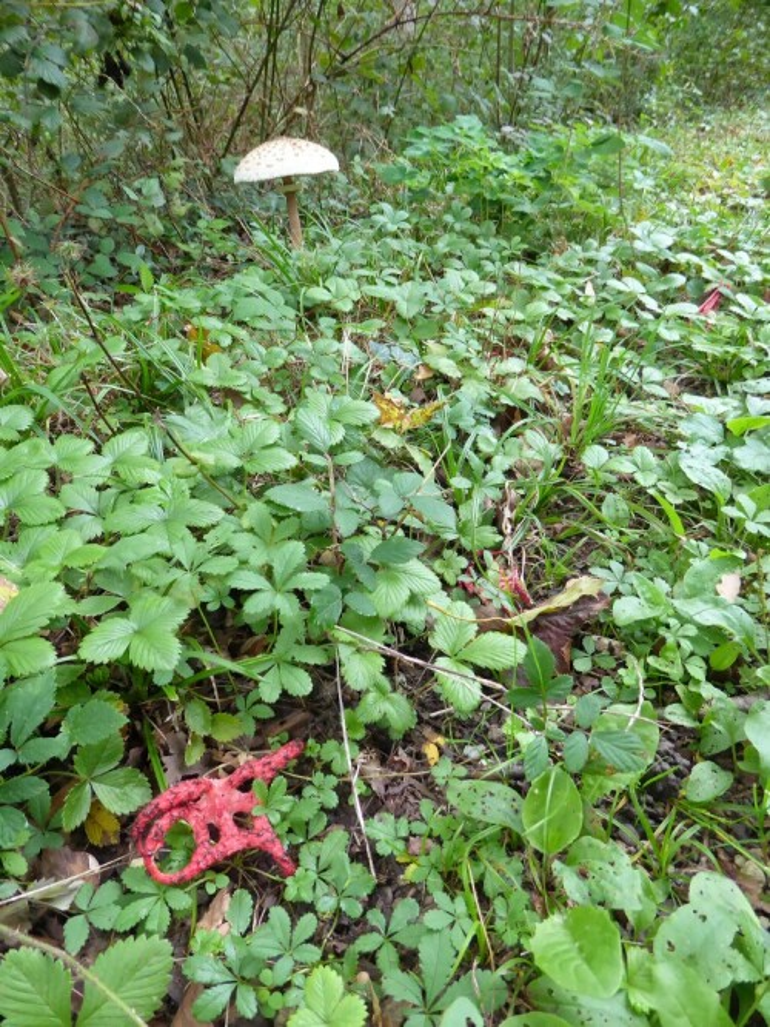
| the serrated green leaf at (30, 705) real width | 3.0 cm |
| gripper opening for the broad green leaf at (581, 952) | 4.8 cm |
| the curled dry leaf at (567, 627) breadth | 3.2 cm |
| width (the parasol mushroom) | 15.1 cm |
